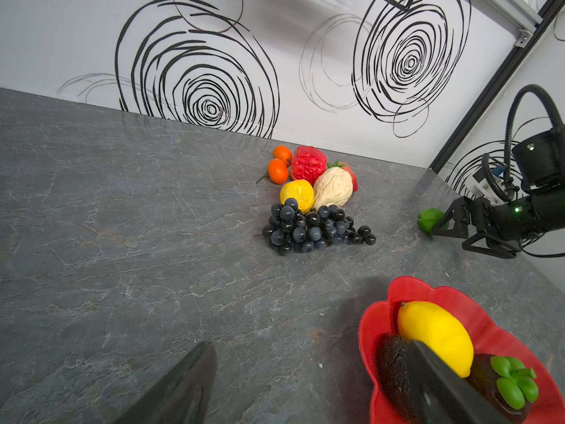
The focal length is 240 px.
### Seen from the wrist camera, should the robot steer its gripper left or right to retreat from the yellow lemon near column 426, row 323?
left

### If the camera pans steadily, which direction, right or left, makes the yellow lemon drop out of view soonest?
left

